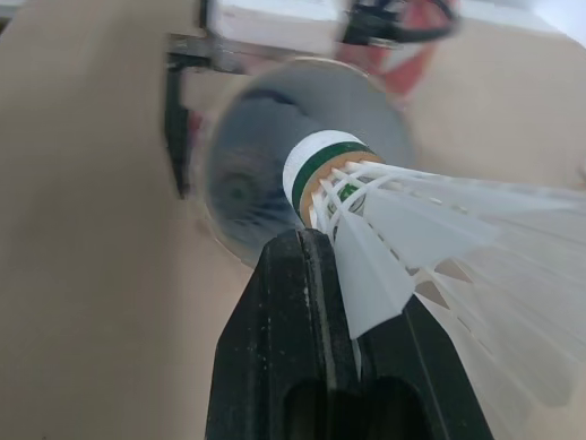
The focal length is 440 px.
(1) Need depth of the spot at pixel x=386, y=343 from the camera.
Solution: Approximately 0.061 metres.
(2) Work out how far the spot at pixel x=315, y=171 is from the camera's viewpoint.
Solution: 0.109 metres, roughly.
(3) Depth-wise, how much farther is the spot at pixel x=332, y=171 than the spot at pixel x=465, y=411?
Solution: That's about 0.047 metres.
